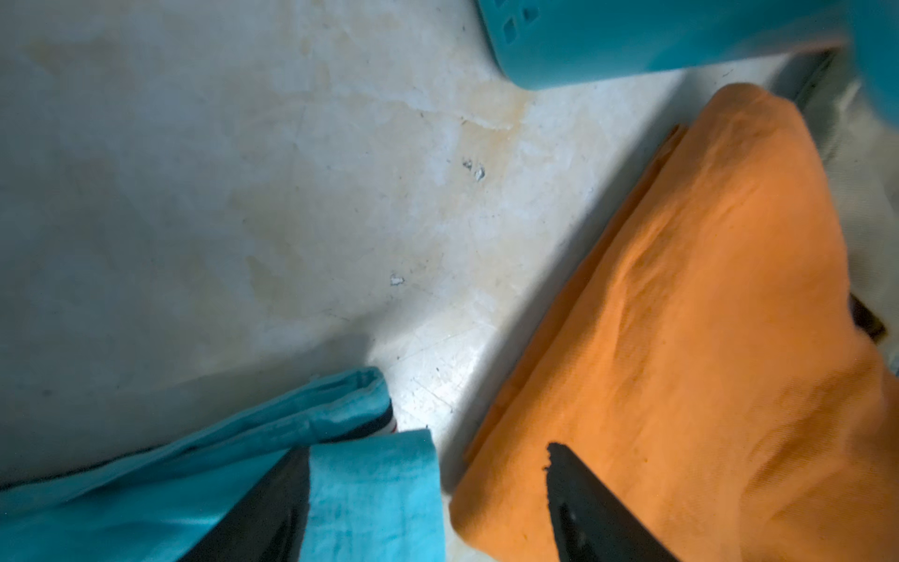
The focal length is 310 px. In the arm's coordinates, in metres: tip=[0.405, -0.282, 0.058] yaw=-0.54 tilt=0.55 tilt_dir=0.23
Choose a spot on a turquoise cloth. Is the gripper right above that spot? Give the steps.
Turquoise cloth: at (376, 506)
Spot straight below the gripper: (419, 426)
Gap right in the picture ≈ -0.018 m
Gap up in the picture ≈ -0.017 m
Picture right, in the arm's axes = (cos(yaw), sin(yaw)) = (cos(-0.54), sin(-0.54)) = (0.858, -0.514)
Picture up, in the arm's axes = (-sin(yaw), cos(yaw)) = (0.514, 0.858)
Move = gap right × picture right + gap up × picture up = -0.018 × (0.858, -0.514) + (-0.017) × (0.514, 0.858) = (-0.024, -0.005) m
Target = tip + move = (0.405, -0.282) + (-0.024, -0.005) = (0.381, -0.287) m
Length of the move = √((-0.024)² + (-0.005)²) = 0.025 m
Lined up (within 0.02 m)? 0.025 ≥ 0.02, so no
